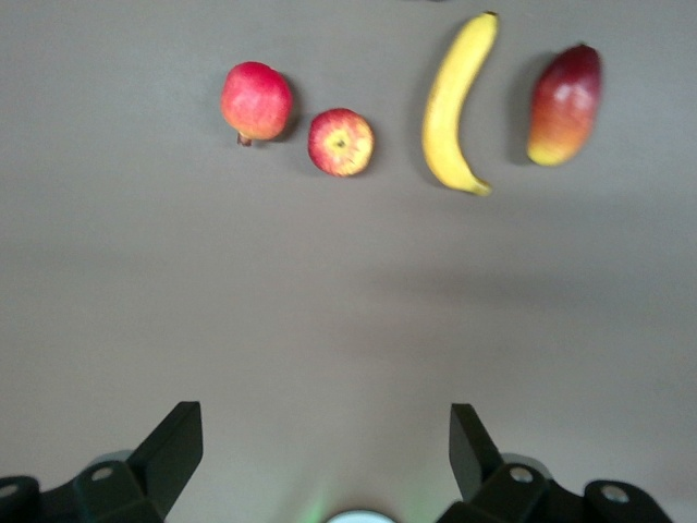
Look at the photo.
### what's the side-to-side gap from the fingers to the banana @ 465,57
12.8 cm right

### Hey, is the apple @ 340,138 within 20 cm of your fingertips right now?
No

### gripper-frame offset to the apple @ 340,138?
0.3 cm left; 17.1 cm up; 29.6 cm forward

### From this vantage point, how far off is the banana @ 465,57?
43.8 cm

